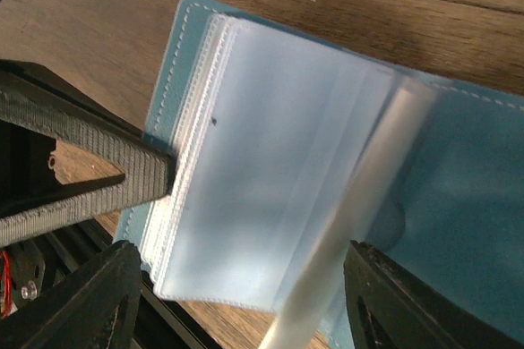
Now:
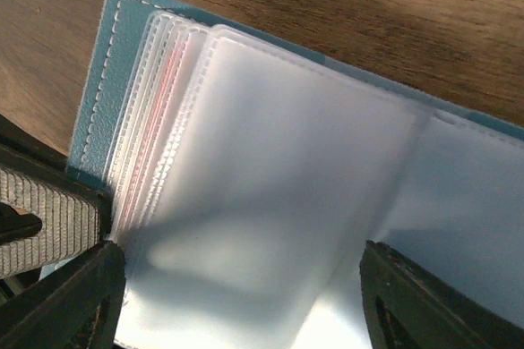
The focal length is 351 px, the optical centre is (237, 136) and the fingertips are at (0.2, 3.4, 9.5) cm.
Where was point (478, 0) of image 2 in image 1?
[464, 19]
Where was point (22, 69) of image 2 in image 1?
[94, 83]
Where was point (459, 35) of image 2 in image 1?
[450, 46]
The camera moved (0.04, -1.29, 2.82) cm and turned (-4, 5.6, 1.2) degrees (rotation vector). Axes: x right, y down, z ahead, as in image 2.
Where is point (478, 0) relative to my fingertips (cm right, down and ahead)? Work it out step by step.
Same point in image 1: (464, 19)
Lens distortion: small
With the camera's turn undone = (464, 19) rotated by (4, -5.6, -1.2) degrees = (421, -6)
Disparity in x = 421 - 478 = -57 px
Pixels from centre = 421 - 237 = 184 px
Depth = (focal length · move right - pixels from centre · move ahead) / disparity = (351 · 0.04 - 184 · 2.82) / (-57) = (14.04 - 518.88) / (-57) = -504.84 / (-57) = 8.9 cm
Right of the camera = (x - centre x) · depth / focal length = (478 - 237) · 8.9 / 351 = 6.1 cm
Down from the camera = (y - centre y) · depth / focal length = (0 - 136) · 8.9 / 351 = -3.4 cm
From the fingertips = (right, down, depth) - fingertips = (6.1, -3.4, 8.9) - (0.2, 3.4, 9.5) = (5.9, -6.8, -0.6) cm
If I closed now, would that point be between the fingertips? no
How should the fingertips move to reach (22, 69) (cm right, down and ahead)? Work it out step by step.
Same point in image 1: (94, 83)
Lens distortion: small, but the shift is too small to rely on once the turn is undone
Estimated depth ≈ 20.3 cm
Right of the camera ≈ -12.6 cm
Down from the camera ≈ -4.0 cm
From the fingertips = (right, down, depth) - fingertips = (-12.6, -4.0, 20.3) - (0.2, 3.4, 9.5) = (-12.8, -7.4, 10.8) cm
If I closed now, would that point be between the fingertips? no
